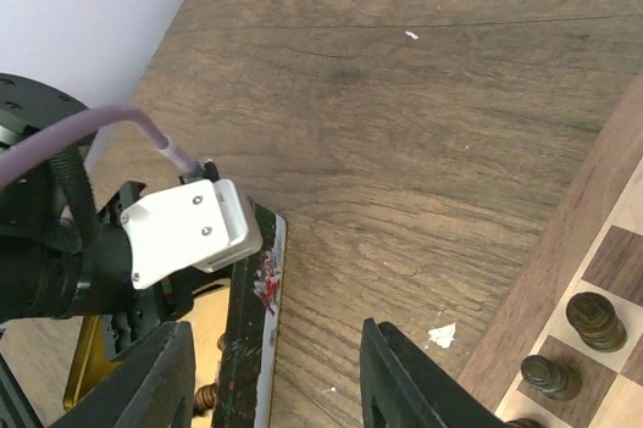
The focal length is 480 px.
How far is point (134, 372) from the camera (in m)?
0.07
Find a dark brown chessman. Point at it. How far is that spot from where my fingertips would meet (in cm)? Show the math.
Where the fingertips would meet: at (276, 350), depth ≈ 9.5 cm
Dark brown chessman: at (592, 316), depth ≈ 17.8 cm
Forward = object depth − fingertip depth = 17.8 − 9.5 = 8.3 cm
Right of the fingertips ≈ 12.1 cm
Down from the fingertips ≈ 1.8 cm
Distance = √(forward² + right² + down²) = √(8.3² + 12.1² + 1.8²) = 14.8 cm
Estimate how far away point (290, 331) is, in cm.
34.4
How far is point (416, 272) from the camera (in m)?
0.30
